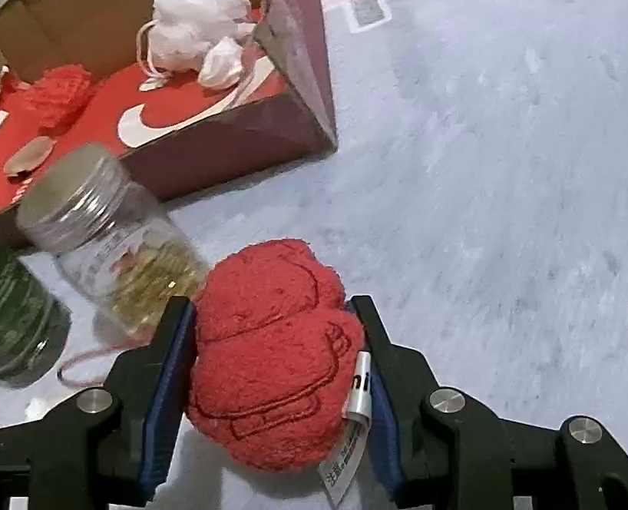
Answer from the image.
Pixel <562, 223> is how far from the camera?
14.4 cm.

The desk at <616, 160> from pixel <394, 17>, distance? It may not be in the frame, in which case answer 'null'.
19.2 cm.

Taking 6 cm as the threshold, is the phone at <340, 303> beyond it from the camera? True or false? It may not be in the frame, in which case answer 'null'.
null

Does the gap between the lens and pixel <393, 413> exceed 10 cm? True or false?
False.

